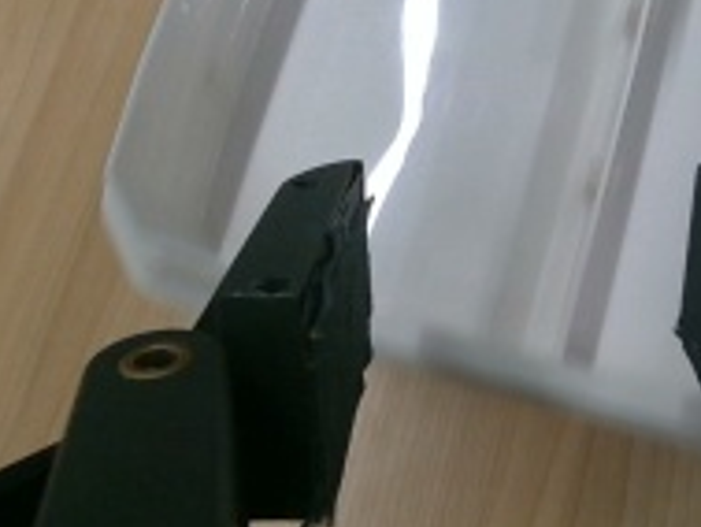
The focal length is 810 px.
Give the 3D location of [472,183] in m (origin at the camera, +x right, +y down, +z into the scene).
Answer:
(0.042, -0.027, 0.272)

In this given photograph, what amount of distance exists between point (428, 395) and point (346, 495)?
0.041 meters

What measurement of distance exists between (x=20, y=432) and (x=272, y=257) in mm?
233

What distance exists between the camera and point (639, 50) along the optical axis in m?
0.267

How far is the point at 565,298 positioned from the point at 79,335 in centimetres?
16.6

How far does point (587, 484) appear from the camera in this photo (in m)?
0.249

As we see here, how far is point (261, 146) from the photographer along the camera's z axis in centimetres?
28.8

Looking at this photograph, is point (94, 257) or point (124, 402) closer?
point (124, 402)

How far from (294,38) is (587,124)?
109mm

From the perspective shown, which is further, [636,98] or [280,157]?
[280,157]

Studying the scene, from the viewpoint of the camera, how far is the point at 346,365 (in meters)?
0.098

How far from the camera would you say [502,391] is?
0.259 meters

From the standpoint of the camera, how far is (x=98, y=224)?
302 mm

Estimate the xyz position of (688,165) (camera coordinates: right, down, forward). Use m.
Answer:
(0.113, -0.033, 0.257)

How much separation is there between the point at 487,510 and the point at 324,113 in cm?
14.5

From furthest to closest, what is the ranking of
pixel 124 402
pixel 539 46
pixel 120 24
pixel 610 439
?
pixel 120 24
pixel 539 46
pixel 610 439
pixel 124 402

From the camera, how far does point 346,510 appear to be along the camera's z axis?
0.263 meters

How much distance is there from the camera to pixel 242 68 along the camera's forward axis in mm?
291

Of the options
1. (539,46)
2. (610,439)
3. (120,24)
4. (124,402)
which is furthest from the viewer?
(120,24)

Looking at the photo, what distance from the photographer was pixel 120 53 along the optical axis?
31.4cm

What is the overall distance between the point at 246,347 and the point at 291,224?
0.064ft

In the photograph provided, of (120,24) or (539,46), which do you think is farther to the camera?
(120,24)

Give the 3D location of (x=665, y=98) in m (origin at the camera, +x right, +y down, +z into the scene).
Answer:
(0.108, -0.057, 0.262)
